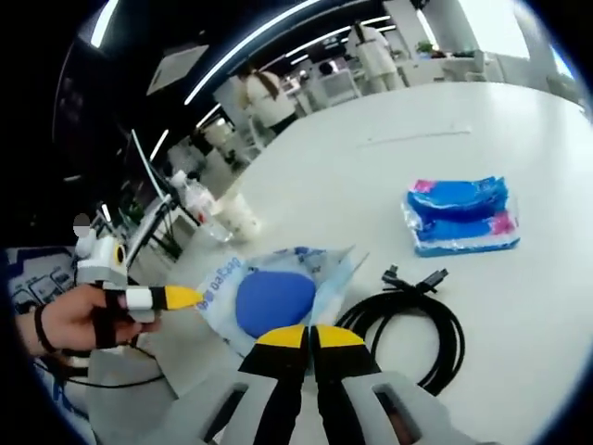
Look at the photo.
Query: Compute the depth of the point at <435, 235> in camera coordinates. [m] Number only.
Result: 0.169
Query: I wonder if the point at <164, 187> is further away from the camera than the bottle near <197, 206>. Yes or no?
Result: Yes
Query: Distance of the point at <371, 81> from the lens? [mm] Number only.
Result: 1867
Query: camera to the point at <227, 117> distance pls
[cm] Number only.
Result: 381.3
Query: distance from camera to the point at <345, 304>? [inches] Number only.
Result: 7.1
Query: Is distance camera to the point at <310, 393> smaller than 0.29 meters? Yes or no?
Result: Yes
